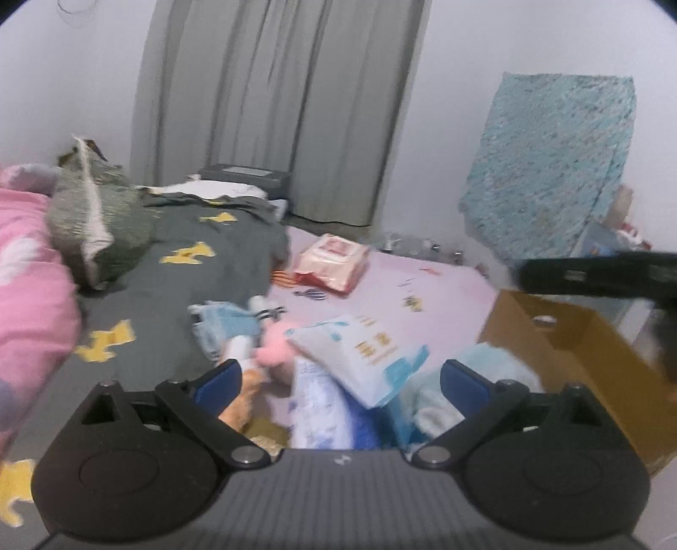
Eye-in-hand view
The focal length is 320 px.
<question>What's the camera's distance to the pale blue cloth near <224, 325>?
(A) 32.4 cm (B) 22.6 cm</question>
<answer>A</answer>
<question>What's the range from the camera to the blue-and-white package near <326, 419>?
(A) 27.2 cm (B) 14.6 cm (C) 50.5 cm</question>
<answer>A</answer>
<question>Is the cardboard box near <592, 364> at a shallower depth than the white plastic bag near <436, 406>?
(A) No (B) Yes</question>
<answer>A</answer>
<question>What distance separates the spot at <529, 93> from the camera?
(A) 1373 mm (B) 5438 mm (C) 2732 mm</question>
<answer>A</answer>
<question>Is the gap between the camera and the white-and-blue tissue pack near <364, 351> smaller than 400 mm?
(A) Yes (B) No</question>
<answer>A</answer>
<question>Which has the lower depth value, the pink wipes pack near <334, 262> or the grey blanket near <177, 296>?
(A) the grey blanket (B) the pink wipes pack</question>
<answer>A</answer>
